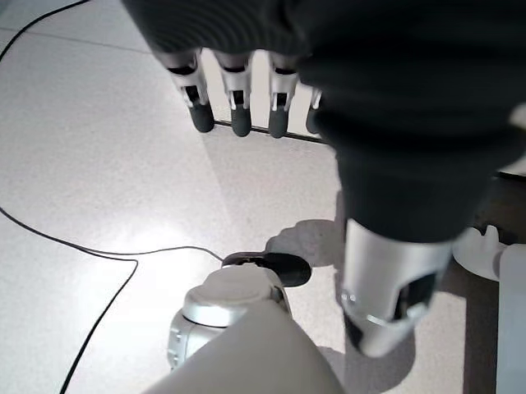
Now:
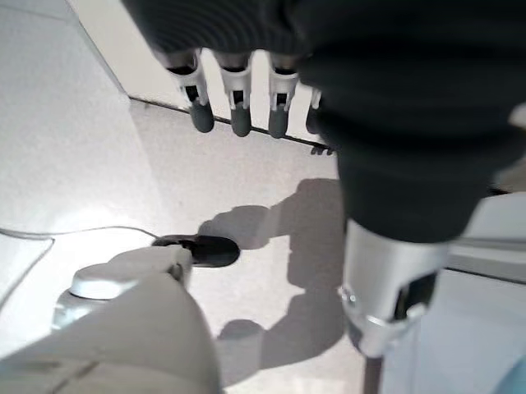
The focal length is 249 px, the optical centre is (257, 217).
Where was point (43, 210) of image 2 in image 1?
[125, 229]
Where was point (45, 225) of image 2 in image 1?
[129, 245]
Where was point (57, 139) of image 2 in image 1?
[136, 162]
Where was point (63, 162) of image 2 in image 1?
[142, 184]
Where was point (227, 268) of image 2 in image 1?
[298, 288]
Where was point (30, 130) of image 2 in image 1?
[113, 156]
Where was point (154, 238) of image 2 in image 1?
[225, 256]
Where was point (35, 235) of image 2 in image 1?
[121, 255]
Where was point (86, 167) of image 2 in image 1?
[162, 187]
